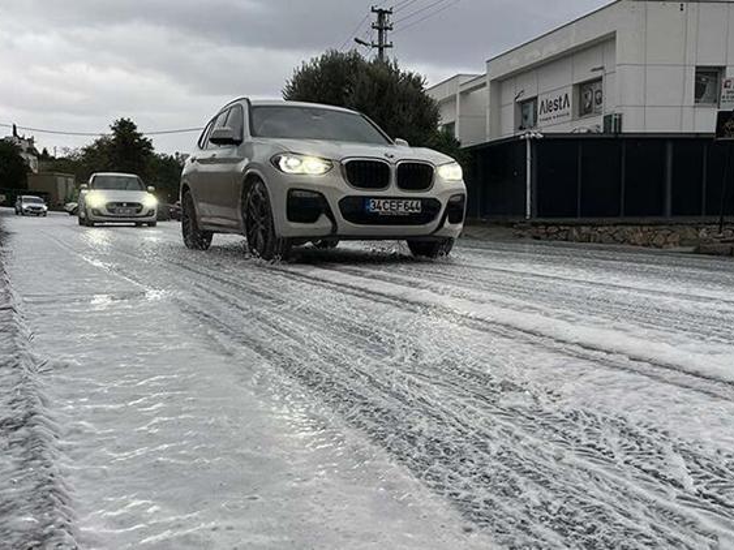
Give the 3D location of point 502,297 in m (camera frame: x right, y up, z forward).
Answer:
(0.84, -0.14, 4.64)

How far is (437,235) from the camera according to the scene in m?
7.23

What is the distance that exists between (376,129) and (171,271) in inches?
111

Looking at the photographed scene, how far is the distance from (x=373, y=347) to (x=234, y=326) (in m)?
0.87

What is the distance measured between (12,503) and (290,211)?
5.11m

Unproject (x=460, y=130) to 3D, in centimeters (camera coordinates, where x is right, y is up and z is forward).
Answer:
(443, 680, 3521)

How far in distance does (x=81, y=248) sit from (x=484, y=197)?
1465 centimetres

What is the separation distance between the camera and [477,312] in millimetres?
4070

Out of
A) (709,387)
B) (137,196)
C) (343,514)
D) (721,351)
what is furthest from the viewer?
(137,196)

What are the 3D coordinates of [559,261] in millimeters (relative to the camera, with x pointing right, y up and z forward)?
(2037, 145, 7827)

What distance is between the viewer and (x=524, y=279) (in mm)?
5733

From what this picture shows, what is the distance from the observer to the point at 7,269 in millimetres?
6715

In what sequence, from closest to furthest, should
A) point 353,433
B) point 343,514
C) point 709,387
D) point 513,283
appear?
1. point 343,514
2. point 353,433
3. point 709,387
4. point 513,283

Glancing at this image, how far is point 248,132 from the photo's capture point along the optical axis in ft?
25.2

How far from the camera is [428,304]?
172 inches

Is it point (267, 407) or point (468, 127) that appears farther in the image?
point (468, 127)

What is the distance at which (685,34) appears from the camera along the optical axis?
22.1 meters

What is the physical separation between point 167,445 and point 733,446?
1.48 meters

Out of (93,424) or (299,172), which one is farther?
(299,172)

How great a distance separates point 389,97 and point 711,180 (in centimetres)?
952

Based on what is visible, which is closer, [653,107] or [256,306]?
[256,306]

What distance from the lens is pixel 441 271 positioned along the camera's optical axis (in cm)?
631

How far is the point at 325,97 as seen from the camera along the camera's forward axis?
24302mm
